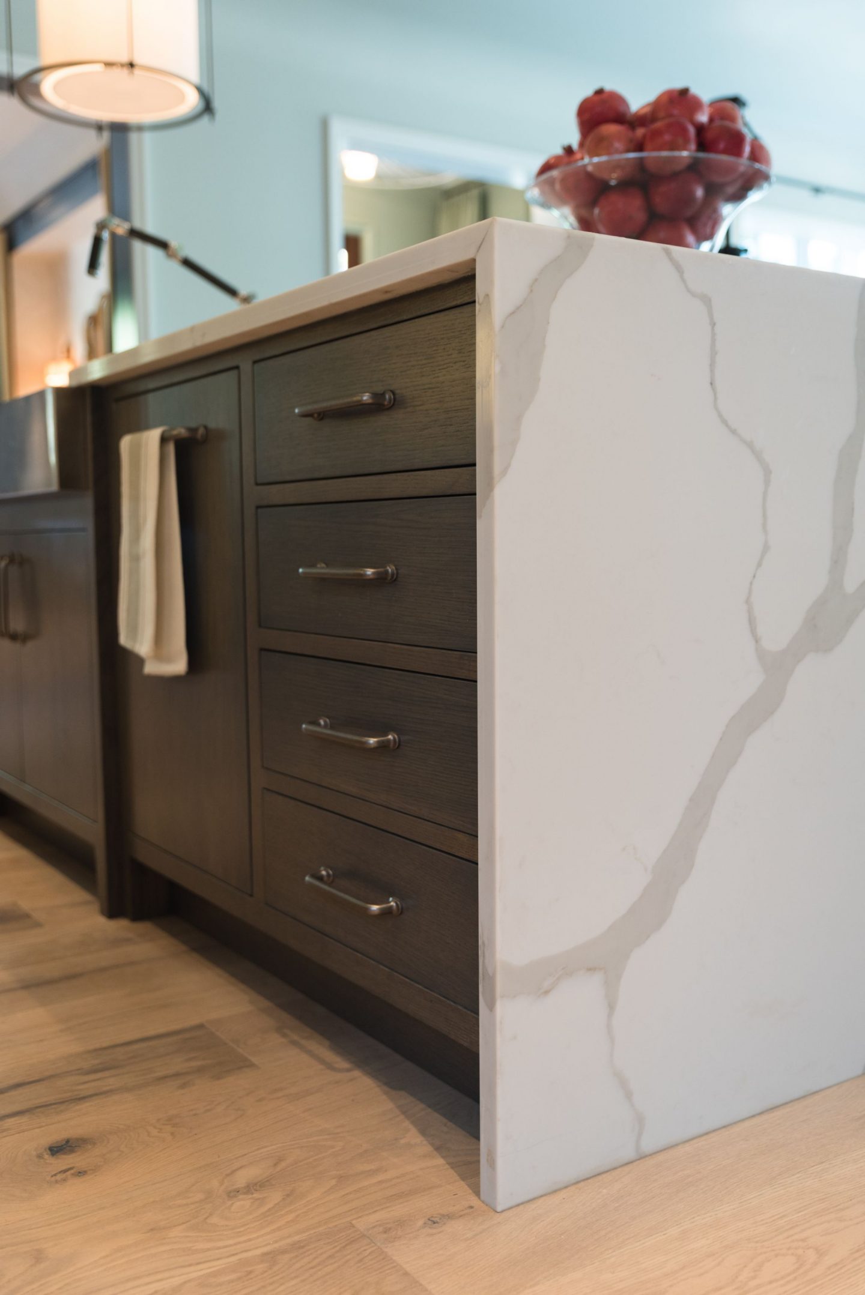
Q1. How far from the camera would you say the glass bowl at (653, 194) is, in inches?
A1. Approximately 93.1 in.

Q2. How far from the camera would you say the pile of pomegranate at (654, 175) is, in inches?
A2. Approximately 92.8 in.

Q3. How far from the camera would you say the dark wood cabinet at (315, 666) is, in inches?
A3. Approximately 91.8 in.

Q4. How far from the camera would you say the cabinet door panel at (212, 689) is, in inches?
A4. Approximately 102.6 in.

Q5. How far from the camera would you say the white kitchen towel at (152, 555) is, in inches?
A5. Approximately 103.9 in.

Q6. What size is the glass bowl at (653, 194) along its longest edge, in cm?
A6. Approximately 31.0 cm.

